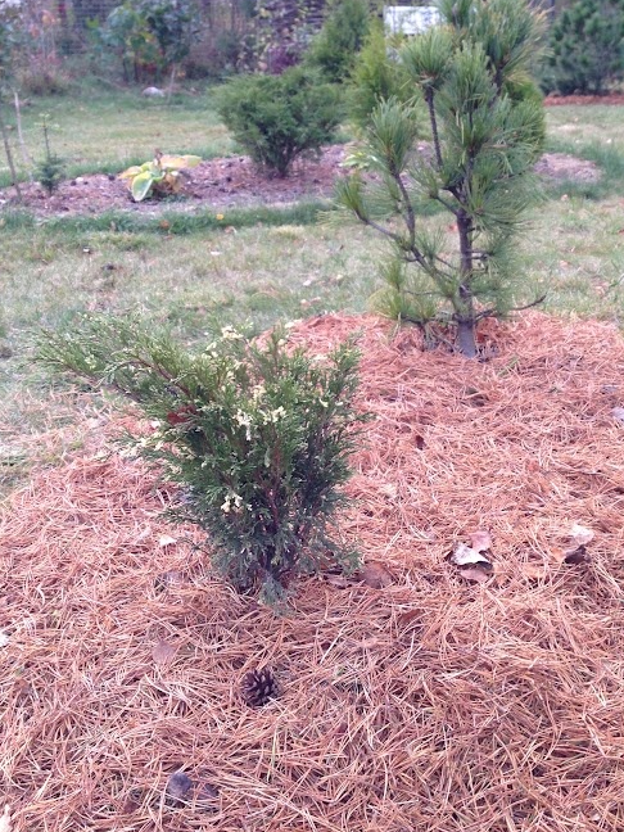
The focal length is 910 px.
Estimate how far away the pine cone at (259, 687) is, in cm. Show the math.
Endpoints: (259, 667), (259, 707)
Real size ≈ 8.6 cm
Size in the image = 707 − 667 = 40 px
Depth = focal length × real size / size in the image = 910 × 8.6 / 40 = 195.7 cm
